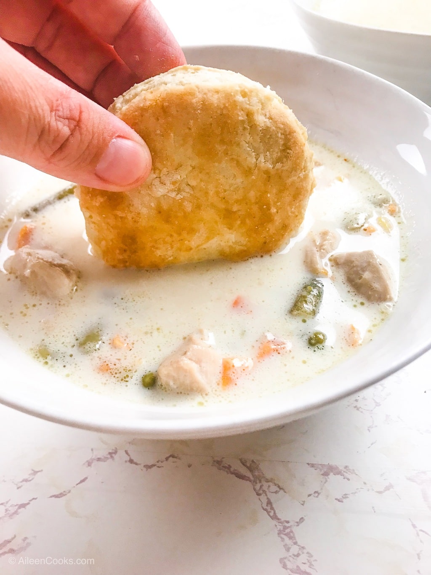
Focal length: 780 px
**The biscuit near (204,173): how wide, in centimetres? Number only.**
6.1

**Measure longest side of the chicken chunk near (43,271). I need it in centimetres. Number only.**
2.2

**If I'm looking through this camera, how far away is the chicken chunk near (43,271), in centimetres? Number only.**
23.7

